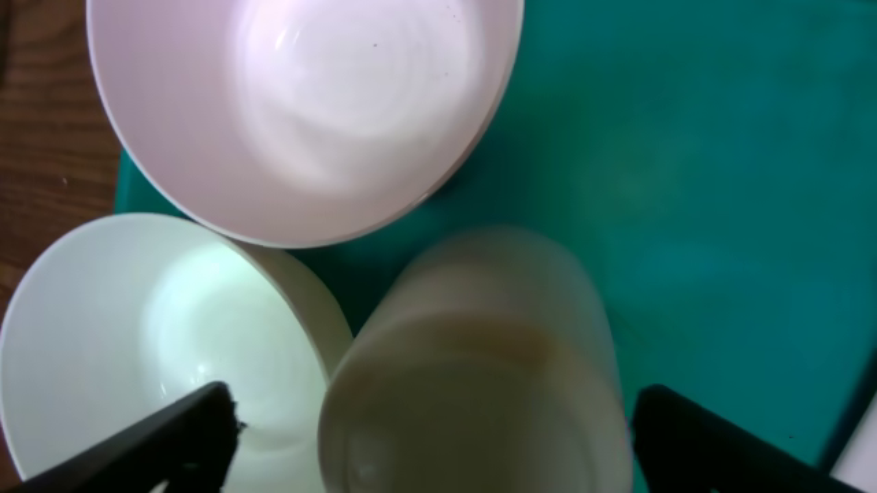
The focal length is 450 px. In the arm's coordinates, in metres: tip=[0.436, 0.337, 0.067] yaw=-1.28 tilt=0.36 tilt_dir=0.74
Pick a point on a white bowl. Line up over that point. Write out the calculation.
White bowl: pixel (299, 108)
Where the gripper would land: (433, 407)
Gap right in the image ≈ -0.059 m
Gap up in the image ≈ 0.076 m
Image right, in the arm's axes = (cos(yaw), sin(yaw)) = (cos(-1.28), sin(-1.28)) = (0.287, -0.958)
Image up, in the arm's axes = (-sin(yaw), cos(yaw)) = (0.958, 0.287)
Move = gap right × image right + gap up × image up = -0.059 × (0.287, -0.958) + 0.076 × (0.958, 0.287) = (0.056, 0.078) m
Goal = tip + move = (0.436, 0.337) + (0.056, 0.078) = (0.492, 0.415) m
Distance to move = √(0.056² + 0.078²) = 0.096 m
Lined up before the move (within 0.02 m)? 0.096 ≥ 0.02, so no
